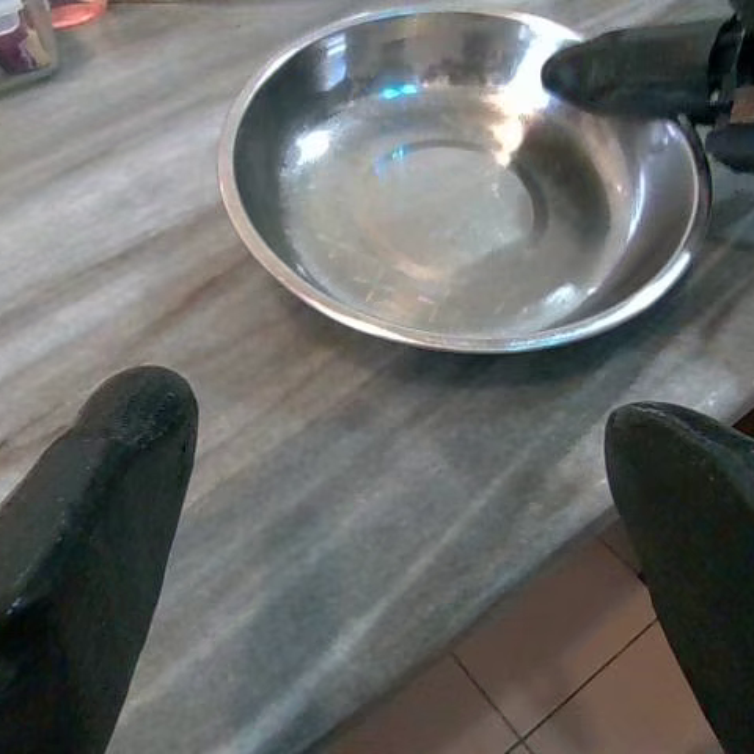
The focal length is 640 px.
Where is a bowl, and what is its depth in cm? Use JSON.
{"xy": [464, 175], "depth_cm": 25.6}
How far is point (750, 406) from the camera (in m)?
0.184
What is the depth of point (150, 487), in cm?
7.9
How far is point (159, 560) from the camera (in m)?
0.085
